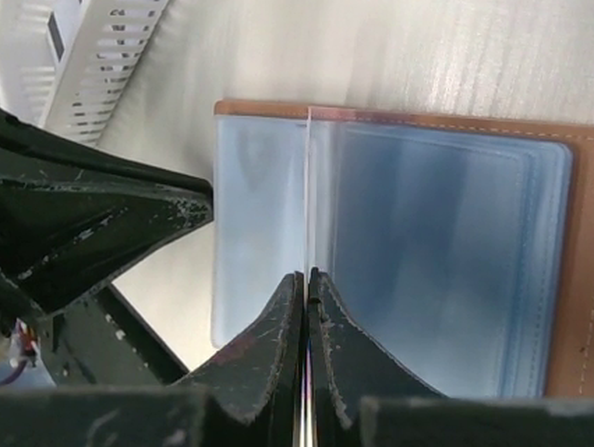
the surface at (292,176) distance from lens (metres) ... 0.18
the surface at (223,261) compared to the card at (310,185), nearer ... card at (310,185)
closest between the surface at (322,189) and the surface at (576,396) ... surface at (576,396)
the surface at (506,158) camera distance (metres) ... 0.13
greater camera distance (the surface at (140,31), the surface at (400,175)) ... surface at (140,31)
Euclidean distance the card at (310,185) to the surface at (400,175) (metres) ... 0.04
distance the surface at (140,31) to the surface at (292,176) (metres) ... 0.12
